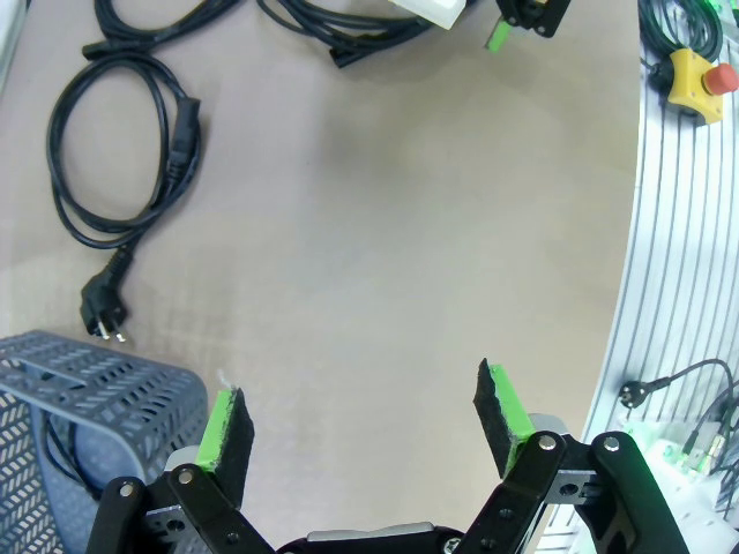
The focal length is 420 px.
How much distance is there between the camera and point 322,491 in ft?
1.028

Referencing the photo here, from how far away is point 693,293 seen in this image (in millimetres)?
442

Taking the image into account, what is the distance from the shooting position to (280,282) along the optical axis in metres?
0.293

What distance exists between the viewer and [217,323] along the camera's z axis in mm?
296

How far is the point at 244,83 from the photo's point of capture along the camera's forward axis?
10.82 inches

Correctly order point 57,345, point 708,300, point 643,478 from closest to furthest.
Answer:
point 643,478
point 57,345
point 708,300

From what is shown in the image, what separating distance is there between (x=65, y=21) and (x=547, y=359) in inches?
20.79

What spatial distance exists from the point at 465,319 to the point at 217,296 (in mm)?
182

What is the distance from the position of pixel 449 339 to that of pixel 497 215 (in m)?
0.096

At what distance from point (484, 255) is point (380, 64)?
158mm

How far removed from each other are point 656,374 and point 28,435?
2.420 feet

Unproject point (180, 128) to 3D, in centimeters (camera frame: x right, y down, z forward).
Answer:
(-12.8, -10.4, 24.9)

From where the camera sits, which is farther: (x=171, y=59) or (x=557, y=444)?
(x=171, y=59)

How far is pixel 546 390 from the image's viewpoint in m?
0.304

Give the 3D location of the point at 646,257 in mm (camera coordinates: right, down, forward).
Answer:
(338, -31, 437)

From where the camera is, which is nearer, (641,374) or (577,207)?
(577,207)

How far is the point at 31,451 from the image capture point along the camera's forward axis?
298 millimetres

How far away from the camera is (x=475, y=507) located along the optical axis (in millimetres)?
316

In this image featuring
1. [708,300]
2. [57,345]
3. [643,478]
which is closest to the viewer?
[643,478]

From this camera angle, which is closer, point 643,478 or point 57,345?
point 643,478

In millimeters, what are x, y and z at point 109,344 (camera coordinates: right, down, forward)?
(-216, 51, 297)

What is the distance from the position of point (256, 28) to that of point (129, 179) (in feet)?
0.499

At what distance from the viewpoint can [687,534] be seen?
0.307 meters
